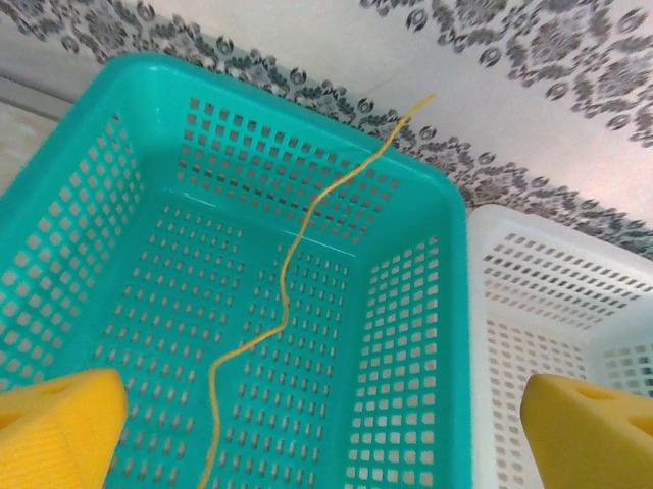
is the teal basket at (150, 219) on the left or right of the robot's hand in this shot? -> left
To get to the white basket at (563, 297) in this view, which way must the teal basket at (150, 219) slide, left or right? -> right
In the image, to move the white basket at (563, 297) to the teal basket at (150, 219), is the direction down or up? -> up
